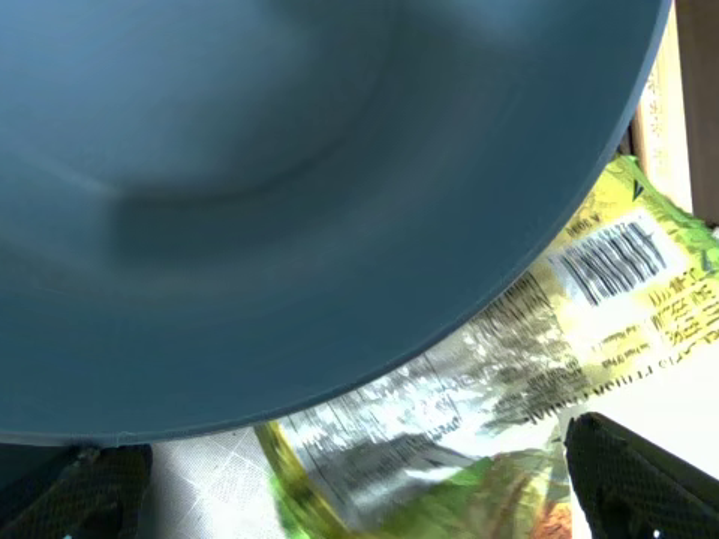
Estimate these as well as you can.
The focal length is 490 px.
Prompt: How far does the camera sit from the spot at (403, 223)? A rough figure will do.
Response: ~0.11m

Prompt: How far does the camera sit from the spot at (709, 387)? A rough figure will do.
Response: ~0.12m

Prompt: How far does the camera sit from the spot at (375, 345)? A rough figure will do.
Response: ~0.09m

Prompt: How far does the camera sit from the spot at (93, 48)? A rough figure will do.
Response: ~0.12m

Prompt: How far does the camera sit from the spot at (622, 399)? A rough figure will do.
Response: ~0.12m

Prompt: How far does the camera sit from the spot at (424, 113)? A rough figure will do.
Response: ~0.12m

